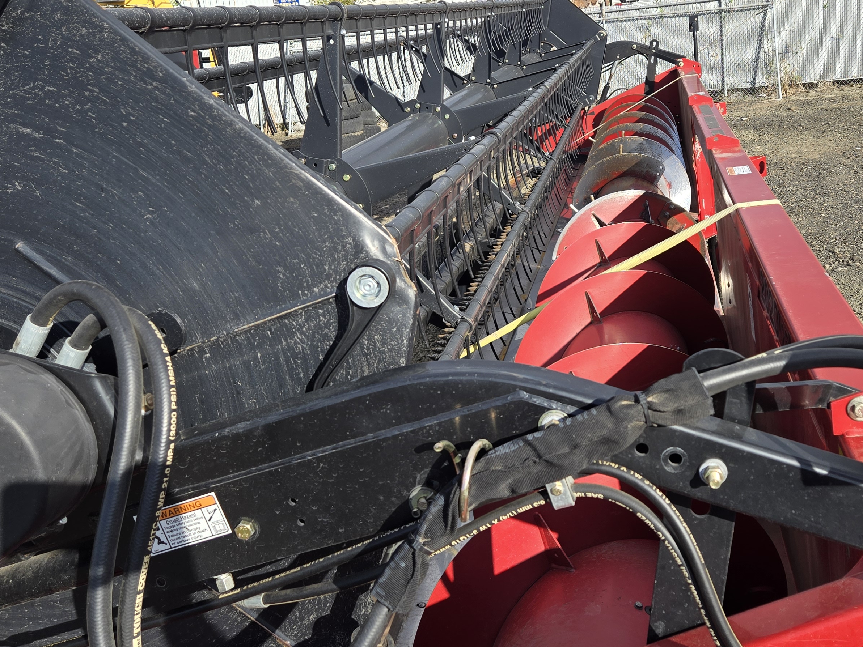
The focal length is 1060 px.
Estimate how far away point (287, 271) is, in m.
1.493
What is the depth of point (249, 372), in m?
1.517
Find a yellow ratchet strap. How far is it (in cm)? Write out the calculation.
Location: (625, 267)
Edges: (460, 357), (778, 200)
Size in the image = sqrt((778 - 460)^2 + (357 - 200)^2) = 355 px
Real size ≈ 83.0 cm
Depth = focal length * real size / size in the image = 1060 * 83.0 / 355 = 247.8 cm
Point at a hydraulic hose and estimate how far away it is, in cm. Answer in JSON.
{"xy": [858, 362], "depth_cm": 139.0}
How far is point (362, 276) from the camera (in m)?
1.474
